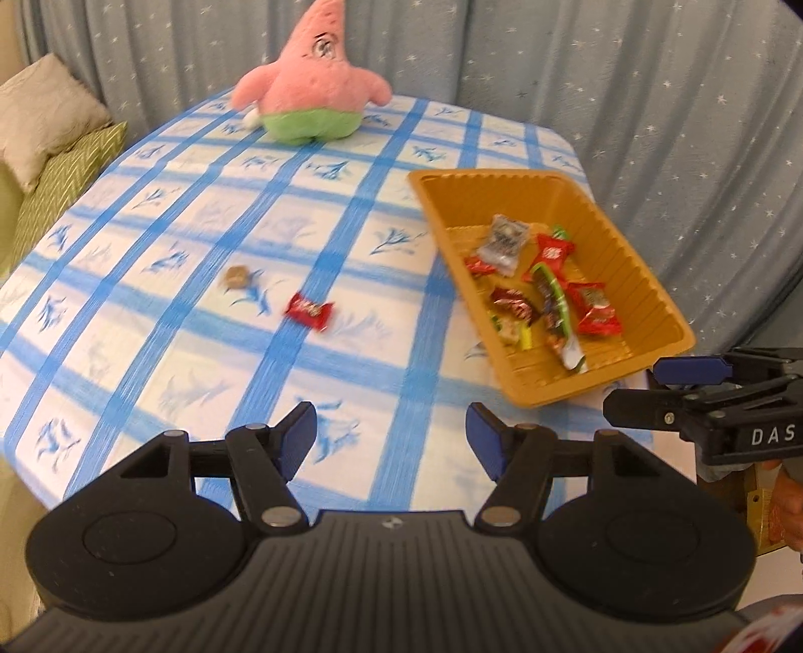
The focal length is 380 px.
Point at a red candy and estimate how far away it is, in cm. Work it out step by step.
Position in the image: (310, 314)
Endpoints: (289, 303), (330, 319)
Size in the image = sqrt((330 - 289)^2 + (319 - 303)^2) = 44 px
Actual size: about 3.8 cm
Distance from the camera = focal length * actual size / size in the image = 380 * 3.8 / 44 = 32.8 cm
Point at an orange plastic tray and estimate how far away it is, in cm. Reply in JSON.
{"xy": [461, 202], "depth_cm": 40.4}
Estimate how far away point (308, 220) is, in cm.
41.8
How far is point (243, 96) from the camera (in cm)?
43.9
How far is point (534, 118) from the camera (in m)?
0.720
